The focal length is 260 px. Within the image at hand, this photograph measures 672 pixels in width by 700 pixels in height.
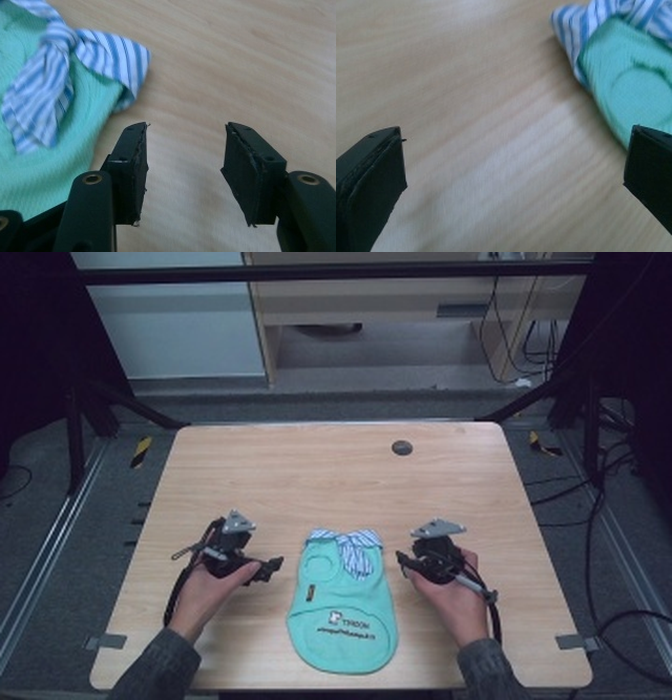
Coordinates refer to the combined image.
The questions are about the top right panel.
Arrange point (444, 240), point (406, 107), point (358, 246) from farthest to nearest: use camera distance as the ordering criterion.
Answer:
point (406, 107), point (444, 240), point (358, 246)

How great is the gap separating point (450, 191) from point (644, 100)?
0.126 meters

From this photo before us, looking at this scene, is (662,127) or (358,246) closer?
(358,246)

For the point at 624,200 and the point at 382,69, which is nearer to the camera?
the point at 624,200

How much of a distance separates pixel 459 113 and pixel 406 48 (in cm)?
6.0

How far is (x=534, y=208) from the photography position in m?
0.131

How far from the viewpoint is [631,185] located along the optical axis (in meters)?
0.093

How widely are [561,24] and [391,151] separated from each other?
0.420ft

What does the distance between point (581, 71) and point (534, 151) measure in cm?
5.7

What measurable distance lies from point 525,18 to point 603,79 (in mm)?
73

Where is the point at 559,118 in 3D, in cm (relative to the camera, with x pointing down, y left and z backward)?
(-0.5, -3.2, -15.4)

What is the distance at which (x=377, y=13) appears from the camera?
0.583 feet

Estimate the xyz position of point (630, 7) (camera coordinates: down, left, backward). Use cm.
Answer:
(-7.7, -8.2, -17.4)

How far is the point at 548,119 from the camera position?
0.502 feet

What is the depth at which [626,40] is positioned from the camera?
6.83 inches

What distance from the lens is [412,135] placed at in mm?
141

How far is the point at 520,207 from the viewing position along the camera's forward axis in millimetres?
130

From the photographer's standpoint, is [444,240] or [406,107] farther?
[406,107]

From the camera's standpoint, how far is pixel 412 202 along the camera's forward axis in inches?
4.96

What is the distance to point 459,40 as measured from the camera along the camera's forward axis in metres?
0.173

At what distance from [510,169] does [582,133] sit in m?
0.047

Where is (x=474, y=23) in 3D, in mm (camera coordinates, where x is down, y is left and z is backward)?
(-72, 21, -181)

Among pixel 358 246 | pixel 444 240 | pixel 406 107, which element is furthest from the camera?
pixel 406 107
